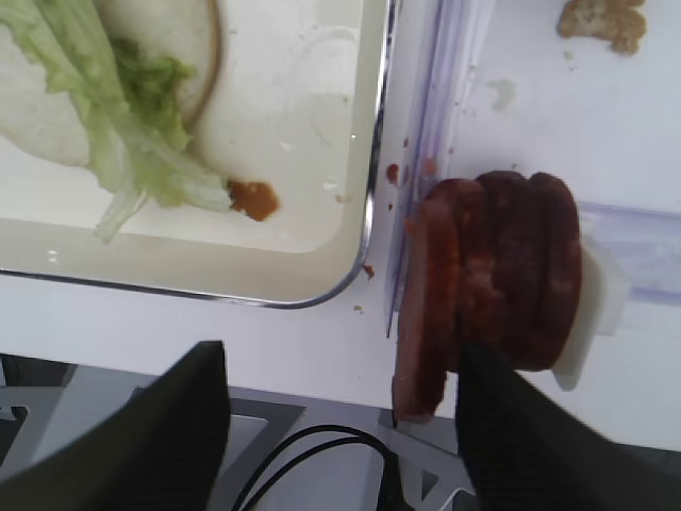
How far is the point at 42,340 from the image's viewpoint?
0.764 feet

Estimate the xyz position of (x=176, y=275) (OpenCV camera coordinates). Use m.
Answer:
(-0.061, 0.013, 0.190)

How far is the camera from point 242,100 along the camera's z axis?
0.587 feet

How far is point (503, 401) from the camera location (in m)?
0.090

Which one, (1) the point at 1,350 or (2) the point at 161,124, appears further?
(1) the point at 1,350

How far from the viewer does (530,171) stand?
7.15 inches

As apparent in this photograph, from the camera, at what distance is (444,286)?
0.128m

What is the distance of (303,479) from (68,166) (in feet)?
1.054

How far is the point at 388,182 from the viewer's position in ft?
0.620

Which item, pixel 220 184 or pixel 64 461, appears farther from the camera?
pixel 220 184

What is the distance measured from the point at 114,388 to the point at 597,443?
1.585 feet

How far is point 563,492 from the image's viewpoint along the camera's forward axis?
0.067m

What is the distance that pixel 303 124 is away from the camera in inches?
7.11

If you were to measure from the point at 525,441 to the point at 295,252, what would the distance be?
0.132 metres

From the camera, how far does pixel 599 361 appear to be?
0.211 meters

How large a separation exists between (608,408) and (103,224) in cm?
21.1

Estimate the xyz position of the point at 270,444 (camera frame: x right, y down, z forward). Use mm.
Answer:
(-53, 151, 384)

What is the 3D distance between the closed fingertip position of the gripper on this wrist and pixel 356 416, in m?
0.355

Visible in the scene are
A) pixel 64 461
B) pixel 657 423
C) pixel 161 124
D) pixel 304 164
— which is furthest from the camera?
pixel 657 423

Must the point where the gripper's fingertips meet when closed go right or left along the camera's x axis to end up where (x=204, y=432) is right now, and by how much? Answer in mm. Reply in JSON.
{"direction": "left", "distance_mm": 27}

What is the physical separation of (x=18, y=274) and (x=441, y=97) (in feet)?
0.530

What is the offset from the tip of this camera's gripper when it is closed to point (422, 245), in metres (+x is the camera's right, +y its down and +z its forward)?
(0.021, -0.031, 0.018)

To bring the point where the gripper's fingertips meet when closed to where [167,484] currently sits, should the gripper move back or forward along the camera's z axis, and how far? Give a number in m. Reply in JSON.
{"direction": "back", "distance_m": 0.034}

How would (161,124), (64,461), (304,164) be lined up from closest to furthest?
1. (64,461)
2. (161,124)
3. (304,164)

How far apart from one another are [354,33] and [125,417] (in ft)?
0.432

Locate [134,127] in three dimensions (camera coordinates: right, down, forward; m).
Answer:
(-0.057, -0.031, 0.143)

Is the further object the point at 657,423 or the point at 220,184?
the point at 657,423
